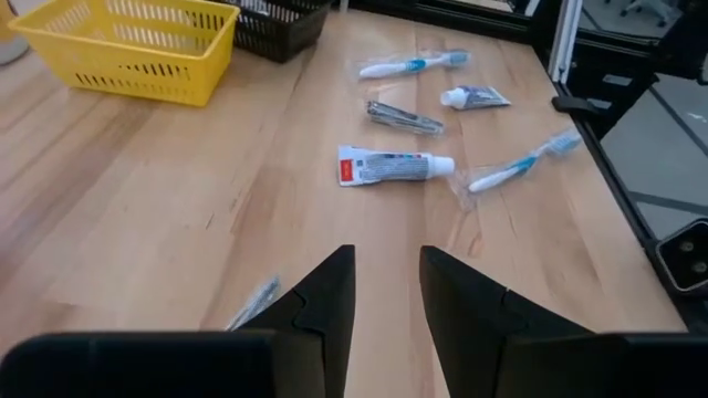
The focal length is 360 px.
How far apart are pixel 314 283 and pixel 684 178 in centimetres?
248.4

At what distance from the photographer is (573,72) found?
58.3cm

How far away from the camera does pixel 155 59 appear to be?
289mm

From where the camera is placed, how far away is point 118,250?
0.228 metres

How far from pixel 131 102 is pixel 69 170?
92 mm

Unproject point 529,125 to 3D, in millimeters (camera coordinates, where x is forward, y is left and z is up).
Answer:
(407, -197, 88)

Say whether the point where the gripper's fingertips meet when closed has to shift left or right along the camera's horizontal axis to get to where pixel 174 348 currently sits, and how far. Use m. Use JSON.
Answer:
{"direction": "left", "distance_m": 0.028}

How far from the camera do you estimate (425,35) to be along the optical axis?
1.727 feet

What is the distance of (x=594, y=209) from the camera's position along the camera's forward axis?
328 mm

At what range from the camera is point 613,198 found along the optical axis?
0.344 m

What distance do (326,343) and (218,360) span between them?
0.104 ft

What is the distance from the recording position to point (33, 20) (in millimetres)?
292

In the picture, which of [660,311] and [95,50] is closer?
[660,311]

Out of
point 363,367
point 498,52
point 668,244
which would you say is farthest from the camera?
point 498,52

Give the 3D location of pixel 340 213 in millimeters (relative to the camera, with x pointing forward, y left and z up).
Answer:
(277, 13, -9)

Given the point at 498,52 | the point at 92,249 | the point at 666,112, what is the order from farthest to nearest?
the point at 666,112 → the point at 498,52 → the point at 92,249

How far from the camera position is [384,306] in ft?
0.759

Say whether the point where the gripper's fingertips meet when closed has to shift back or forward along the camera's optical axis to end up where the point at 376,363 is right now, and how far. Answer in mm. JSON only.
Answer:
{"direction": "forward", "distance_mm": 98}

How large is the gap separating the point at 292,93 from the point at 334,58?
3.87 inches

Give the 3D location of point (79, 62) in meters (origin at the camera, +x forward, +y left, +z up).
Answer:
(0.296, 0.232, 0.117)

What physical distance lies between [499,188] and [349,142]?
0.144 meters

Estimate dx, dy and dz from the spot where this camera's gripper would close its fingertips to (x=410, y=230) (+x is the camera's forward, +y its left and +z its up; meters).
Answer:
(0.168, -0.032, -0.003)

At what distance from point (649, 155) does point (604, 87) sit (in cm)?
182.7

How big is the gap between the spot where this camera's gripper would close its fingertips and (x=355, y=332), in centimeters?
12.4

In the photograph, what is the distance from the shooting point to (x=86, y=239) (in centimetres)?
22.9

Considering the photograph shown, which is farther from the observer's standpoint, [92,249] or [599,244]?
[599,244]

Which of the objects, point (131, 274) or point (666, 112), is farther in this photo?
point (666, 112)
